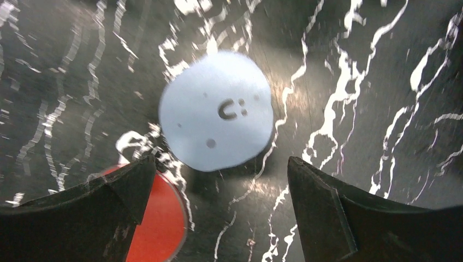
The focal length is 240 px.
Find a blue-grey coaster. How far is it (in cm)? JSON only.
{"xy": [216, 111], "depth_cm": 17.7}
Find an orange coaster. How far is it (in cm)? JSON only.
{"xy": [159, 236], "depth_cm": 18.7}
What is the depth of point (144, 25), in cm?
16.4
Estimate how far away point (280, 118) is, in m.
0.180
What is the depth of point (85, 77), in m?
0.167
